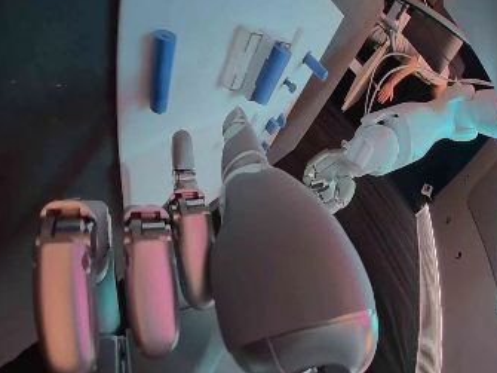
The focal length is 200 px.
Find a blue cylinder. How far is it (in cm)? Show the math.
Location: (165, 43)
Edge pixels: (159, 113), (166, 30)
Size in the image = √((166 - 159)² + (113 - 30)²) = 83 px
Physical size ≈ 4.8 cm
Depth = focal length × physical size / size in the image = 200 × 4.8 / 83 = 11.6 cm
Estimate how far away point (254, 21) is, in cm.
16.2
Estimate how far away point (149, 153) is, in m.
0.18
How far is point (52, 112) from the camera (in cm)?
9.2
